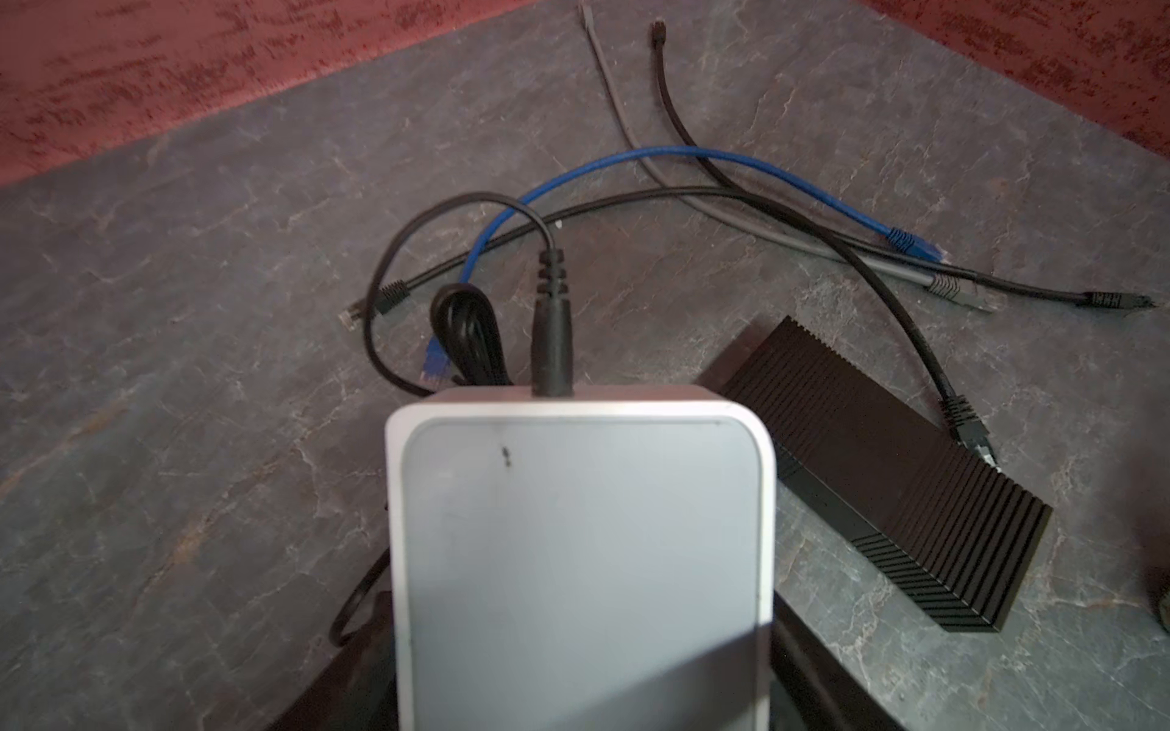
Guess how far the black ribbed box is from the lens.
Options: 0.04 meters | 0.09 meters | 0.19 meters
0.19 meters
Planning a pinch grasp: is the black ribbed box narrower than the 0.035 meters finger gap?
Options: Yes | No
No
